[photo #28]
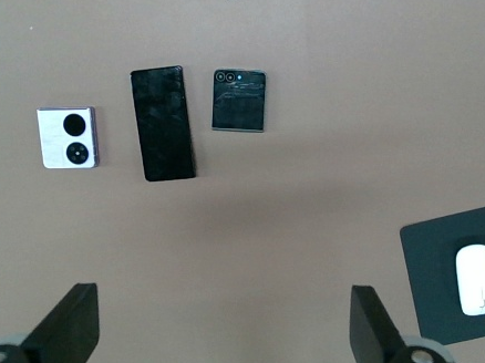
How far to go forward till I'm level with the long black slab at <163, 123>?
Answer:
43.3 centimetres
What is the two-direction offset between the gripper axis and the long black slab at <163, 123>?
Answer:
left: 11.4 centimetres; up: 3.8 centimetres
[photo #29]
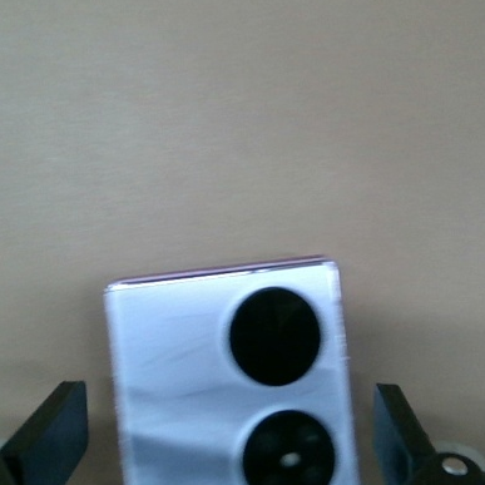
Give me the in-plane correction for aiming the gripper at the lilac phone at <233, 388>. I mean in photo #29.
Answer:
right: 0.1 centimetres; up: 0.7 centimetres
